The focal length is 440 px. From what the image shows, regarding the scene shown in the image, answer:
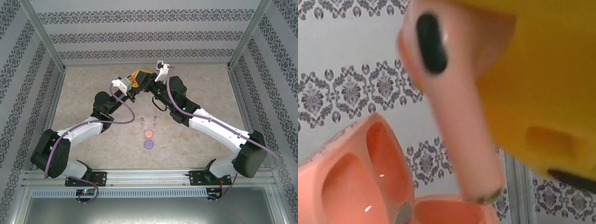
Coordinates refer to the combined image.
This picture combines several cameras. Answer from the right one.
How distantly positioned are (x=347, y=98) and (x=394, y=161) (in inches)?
20.08

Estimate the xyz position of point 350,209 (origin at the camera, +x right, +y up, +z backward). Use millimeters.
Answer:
(-15, -15, -69)

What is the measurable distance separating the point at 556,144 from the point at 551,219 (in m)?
0.812

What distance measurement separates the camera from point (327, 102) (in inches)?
22.49

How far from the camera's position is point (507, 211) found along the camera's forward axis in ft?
2.830

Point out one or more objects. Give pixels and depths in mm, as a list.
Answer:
- salmon earbud (451,92): 53 mm

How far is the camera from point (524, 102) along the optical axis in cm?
7.0

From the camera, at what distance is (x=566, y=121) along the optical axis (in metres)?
0.069

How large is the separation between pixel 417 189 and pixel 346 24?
0.274 metres

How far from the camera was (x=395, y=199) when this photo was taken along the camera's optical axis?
9.3cm

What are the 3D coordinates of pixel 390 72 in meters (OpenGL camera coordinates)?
(-0.083, 0.059, -0.650)

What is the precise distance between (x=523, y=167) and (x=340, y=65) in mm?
430

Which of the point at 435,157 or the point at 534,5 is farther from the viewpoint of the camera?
the point at 435,157

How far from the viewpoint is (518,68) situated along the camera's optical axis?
0.230 ft

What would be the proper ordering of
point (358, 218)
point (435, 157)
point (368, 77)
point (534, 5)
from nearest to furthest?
1. point (534, 5)
2. point (358, 218)
3. point (368, 77)
4. point (435, 157)

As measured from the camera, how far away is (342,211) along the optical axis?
0.216 feet

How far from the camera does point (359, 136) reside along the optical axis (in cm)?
8.4

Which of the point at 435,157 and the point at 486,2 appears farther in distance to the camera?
the point at 435,157
